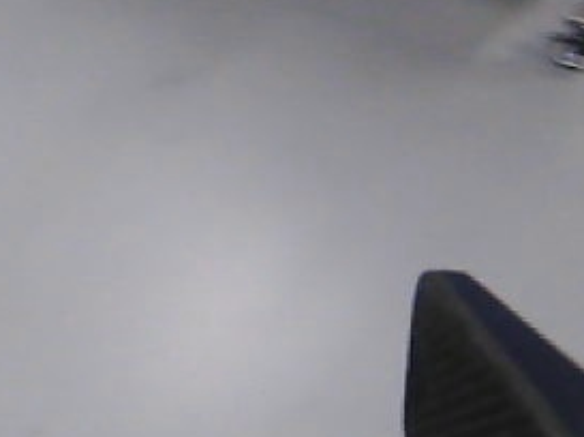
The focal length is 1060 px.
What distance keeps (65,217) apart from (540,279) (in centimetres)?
71.0

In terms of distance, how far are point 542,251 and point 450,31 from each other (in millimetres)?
606

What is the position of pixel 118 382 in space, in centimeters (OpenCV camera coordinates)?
(-22.8, 21.4, 141.0)

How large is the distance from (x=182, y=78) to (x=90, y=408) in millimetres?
744

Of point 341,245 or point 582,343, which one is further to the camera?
point 341,245

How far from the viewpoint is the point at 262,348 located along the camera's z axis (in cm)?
146.3

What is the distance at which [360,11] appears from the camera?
2114mm

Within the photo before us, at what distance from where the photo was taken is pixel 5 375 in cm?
141.0

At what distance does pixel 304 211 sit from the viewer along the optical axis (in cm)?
166.8

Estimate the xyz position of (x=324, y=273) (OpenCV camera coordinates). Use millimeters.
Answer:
(46, 78, 1573)

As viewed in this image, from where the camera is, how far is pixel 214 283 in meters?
1.546

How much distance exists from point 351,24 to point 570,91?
0.425m

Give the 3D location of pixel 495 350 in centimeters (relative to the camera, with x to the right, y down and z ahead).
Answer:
(1.8, 1.2, 10.3)

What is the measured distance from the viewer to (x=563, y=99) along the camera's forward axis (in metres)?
1.906

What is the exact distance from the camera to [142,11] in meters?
2.097

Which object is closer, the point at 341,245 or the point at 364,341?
the point at 364,341

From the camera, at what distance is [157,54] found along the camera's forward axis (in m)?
1.982

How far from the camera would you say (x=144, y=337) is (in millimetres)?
1467

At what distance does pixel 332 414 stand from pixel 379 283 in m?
0.241

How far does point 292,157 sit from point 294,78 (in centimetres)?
23.0
